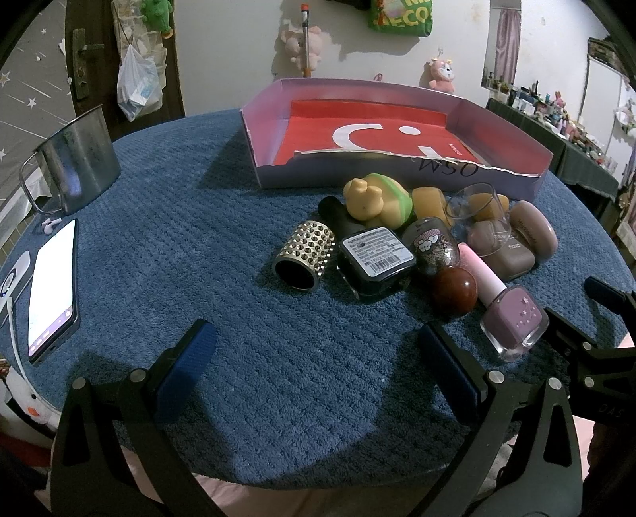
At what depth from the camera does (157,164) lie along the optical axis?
0.828ft

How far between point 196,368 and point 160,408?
30 mm

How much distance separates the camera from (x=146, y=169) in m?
0.246

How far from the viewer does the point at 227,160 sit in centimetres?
23.9

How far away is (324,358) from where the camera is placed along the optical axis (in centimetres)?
10.3

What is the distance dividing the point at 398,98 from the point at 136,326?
424mm

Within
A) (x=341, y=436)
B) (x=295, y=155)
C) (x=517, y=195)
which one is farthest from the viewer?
(x=517, y=195)

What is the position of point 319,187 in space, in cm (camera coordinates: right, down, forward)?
(0.3, -5.5, 19.7)

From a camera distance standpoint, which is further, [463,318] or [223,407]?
[463,318]

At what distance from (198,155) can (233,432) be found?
0.934 feet

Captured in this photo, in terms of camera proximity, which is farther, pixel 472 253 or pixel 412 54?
pixel 412 54

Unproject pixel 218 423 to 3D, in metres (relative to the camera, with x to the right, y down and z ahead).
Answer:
(-0.041, 0.072, 0.080)

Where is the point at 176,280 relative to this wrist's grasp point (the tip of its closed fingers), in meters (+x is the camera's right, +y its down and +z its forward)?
(-0.084, -0.019, 0.001)

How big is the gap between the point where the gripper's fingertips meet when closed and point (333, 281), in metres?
0.022

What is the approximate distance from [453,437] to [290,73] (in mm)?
1392

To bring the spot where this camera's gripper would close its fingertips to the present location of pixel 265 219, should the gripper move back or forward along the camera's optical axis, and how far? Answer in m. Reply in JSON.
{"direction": "forward", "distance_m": 0.037}

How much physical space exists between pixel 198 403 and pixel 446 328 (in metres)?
0.126

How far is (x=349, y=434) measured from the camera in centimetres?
7.9

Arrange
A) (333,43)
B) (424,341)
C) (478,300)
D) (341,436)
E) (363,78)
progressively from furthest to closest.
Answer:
(363,78) → (333,43) → (478,300) → (424,341) → (341,436)

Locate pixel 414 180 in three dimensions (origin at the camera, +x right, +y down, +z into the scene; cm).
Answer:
(8.2, -6.1, 18.5)

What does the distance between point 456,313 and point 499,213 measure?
101 mm

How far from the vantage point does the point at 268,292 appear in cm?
12.8

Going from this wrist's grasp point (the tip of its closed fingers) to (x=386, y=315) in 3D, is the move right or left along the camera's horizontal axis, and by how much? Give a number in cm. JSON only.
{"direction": "right", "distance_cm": 3.6}

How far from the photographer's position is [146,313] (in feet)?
0.374

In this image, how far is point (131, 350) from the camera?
3.84 inches

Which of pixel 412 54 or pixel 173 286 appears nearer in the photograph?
pixel 173 286

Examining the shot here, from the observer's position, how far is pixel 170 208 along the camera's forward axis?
18.1cm
